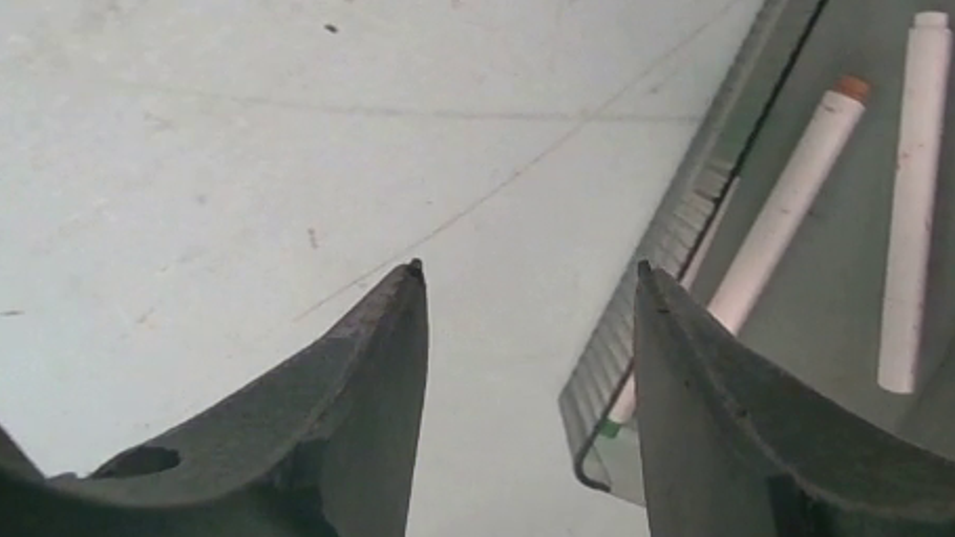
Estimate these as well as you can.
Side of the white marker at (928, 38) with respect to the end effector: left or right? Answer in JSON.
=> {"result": "right"}
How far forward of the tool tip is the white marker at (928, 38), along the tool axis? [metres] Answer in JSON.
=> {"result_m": 0.130}
